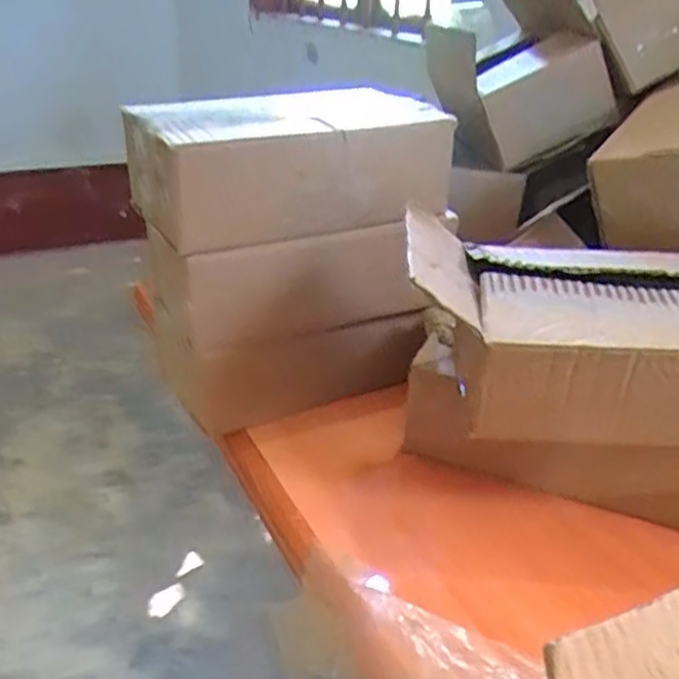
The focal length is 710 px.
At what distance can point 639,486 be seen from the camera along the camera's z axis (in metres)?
0.447

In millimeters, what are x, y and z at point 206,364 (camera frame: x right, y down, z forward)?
(-94, 18, 504)

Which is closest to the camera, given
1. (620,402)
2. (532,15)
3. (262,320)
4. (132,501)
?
(620,402)

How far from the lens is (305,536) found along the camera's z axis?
1.424 ft

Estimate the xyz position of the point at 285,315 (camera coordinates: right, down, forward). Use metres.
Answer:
(-0.038, -0.017, 0.508)

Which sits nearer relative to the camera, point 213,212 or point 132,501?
point 213,212

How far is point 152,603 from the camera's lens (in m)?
1.263

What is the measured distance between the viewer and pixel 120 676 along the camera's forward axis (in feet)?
3.698

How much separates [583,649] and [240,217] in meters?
0.314

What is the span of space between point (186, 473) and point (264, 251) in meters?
1.164

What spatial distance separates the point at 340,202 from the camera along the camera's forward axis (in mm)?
487

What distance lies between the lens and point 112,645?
1.193m

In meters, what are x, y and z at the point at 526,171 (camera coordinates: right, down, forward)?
(0.165, -0.148, 0.629)

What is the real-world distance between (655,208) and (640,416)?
0.187 metres

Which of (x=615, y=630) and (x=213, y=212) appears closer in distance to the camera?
(x=615, y=630)

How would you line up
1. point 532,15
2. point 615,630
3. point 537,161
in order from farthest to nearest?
1. point 532,15
2. point 537,161
3. point 615,630

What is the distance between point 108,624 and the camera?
4.032ft

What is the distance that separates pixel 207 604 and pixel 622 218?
3.359 ft

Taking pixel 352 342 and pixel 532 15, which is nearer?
pixel 352 342

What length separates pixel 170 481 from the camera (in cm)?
153.6

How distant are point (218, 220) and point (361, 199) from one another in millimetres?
105

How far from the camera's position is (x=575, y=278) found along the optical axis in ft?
1.383

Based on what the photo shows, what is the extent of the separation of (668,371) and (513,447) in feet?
0.335
